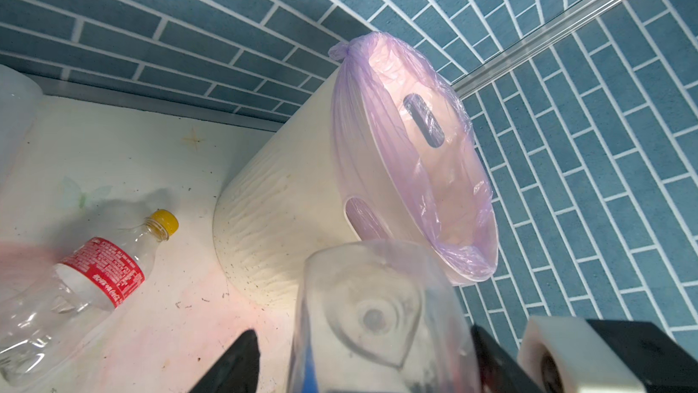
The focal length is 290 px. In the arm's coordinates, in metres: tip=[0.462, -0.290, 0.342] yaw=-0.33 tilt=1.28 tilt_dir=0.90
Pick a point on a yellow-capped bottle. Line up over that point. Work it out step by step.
Yellow-capped bottle: at (99, 275)
Where the gripper would land: (103, 381)
Error right in the picture ≈ -0.047 m
Error up in the picture ≈ 0.067 m
Picture right, in the arm's axes = (cos(yaw), sin(yaw)) = (cos(-0.33), sin(-0.33)) = (0.946, -0.324)
Picture up, in the arm's axes = (-sin(yaw), cos(yaw)) = (0.324, 0.946)
Move = error right × picture right + error up × picture up = -0.047 × (0.946, -0.324) + 0.067 × (0.324, 0.946) = (-0.023, 0.079) m
Goal = tip + move = (0.462, -0.290) + (-0.023, 0.079) = (0.439, -0.211) m
Length of the move = √((-0.023)² + 0.079²) = 0.082 m
Lined up to begin with (within 0.02 m)? 0.082 ≥ 0.02, so no
